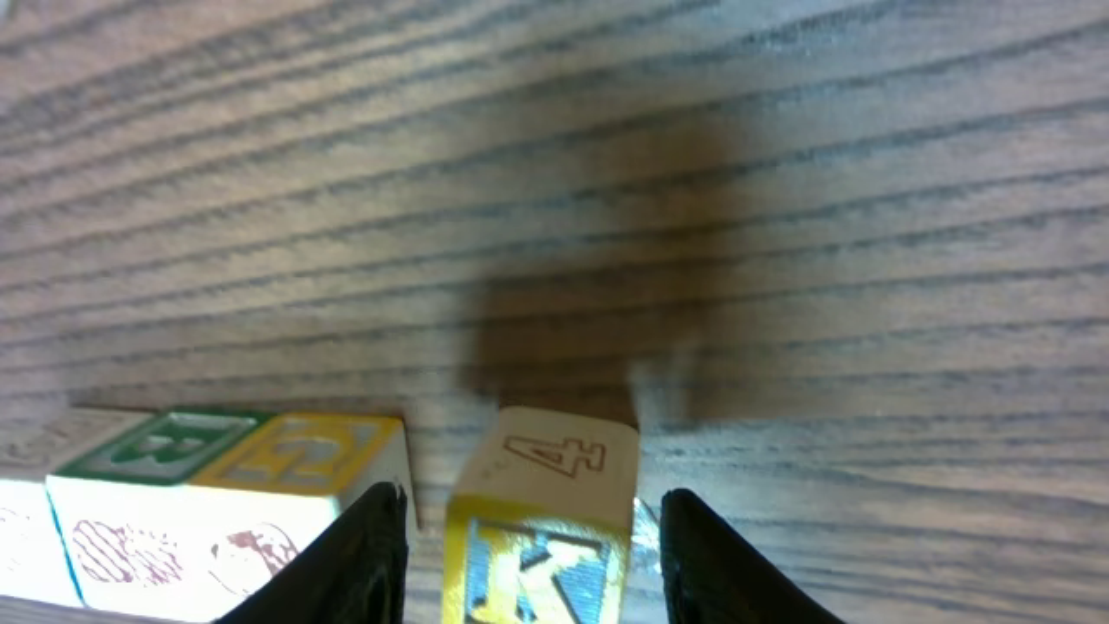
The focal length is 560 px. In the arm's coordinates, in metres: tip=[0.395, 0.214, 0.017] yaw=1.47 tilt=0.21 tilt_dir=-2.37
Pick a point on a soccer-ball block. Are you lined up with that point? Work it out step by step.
Soccer-ball block: pixel (538, 546)
Going straight down, the gripper lands at: (548, 515)
Offset right in the picture ≈ -0.001 m
Offset up in the picture ≈ 0.000 m
Picture right, in the arm's axes = (cos(yaw), sin(yaw)) = (cos(1.47), sin(1.47)) = (0.101, 0.995)
Picture up, in the arm's axes = (-sin(yaw), cos(yaw)) = (-0.995, 0.101)
Move = offset right * picture right + offset up * picture up = -0.001 * (0.101, 0.995) + 0.000 * (-0.995, 0.101) = (0.000, -0.001) m
New position = tip + move = (0.395, 0.214) + (0.000, -0.001) = (0.395, 0.213) m
Length of the move = sqrt(0.000^2 + (-0.001)^2) = 0.001 m
Lined up (within 0.02 m)? 0.001 < 0.02, so yes
